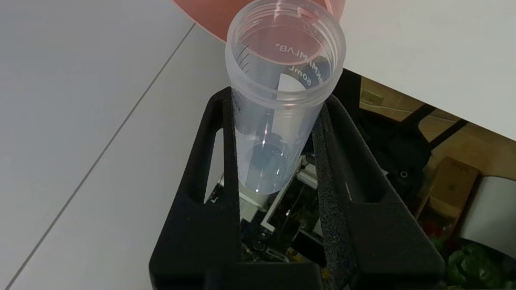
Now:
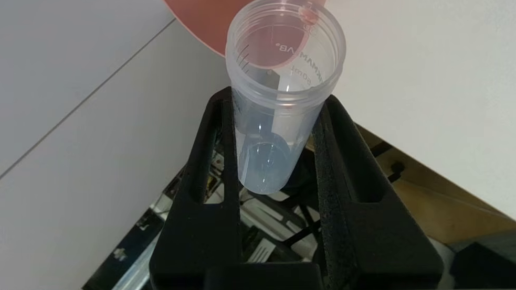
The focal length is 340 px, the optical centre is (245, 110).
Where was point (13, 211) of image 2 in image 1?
[91, 218]
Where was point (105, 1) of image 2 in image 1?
[131, 17]
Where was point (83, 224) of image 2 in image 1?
[154, 218]
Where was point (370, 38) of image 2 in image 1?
[408, 11]
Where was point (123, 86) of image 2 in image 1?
[165, 90]
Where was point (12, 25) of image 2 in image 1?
[52, 63]
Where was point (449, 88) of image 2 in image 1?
[507, 53]
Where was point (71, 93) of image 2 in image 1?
[118, 108]
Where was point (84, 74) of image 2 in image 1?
[126, 88]
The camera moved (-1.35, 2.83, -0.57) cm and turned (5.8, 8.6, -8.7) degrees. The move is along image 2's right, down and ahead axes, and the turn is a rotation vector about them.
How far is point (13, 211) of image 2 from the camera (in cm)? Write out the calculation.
Match in image 1: (91, 218)
Lens distortion: small
With the camera's turn undone = (91, 218) rotated by (-5.8, -8.6, 8.7) degrees = (-3, 237)
Disparity in y = 237 - 211 = 26 px
Pixels from centre = 237 - 110 = 127 px
Depth = (focal length · move down - pixels from centre · move ahead) / disparity = (340 · 2.83 - 127 · (-0.57)) / 26 = (962.2 - (-72.39)) / 26 = 1034.59 / 26 = 39.8 cm
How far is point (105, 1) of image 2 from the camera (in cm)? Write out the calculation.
Match in image 1: (131, 17)
Lens distortion: small
With the camera's turn undone = (131, 17) rotated by (-5.8, -8.6, 8.7) degrees = (89, 28)
Disparity in y = 28 - 1 = 27 px
Pixels from centre = 28 - 110 = -82 px
Depth = (focal length · move down - pixels from centre · move ahead) / disparity = (340 · 2.83 - (-82) · (-0.57)) / 27 = (962.2 - 46.74) / 27 = 915.46 / 27 = 33.9 cm
